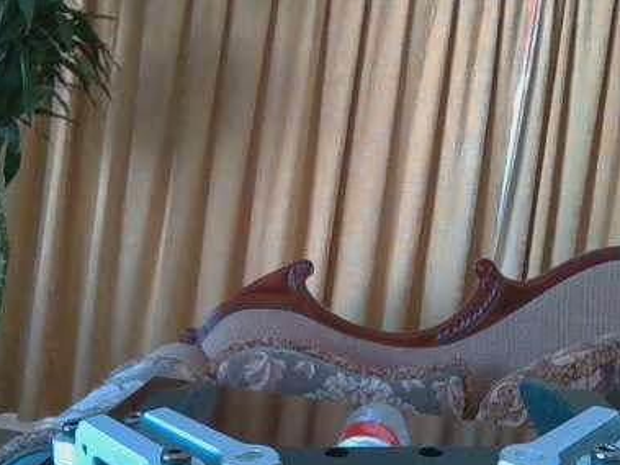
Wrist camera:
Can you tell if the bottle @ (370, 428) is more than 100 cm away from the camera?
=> no
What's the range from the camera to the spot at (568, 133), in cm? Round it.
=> 249 cm or so.
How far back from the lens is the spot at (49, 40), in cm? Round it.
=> Roughly 183 cm from the viewpoint.
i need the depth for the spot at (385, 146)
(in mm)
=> 2487 mm.
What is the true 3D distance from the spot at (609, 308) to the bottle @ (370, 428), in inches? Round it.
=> That's roughly 62 in.
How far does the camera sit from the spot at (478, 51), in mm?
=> Its depth is about 2466 mm.
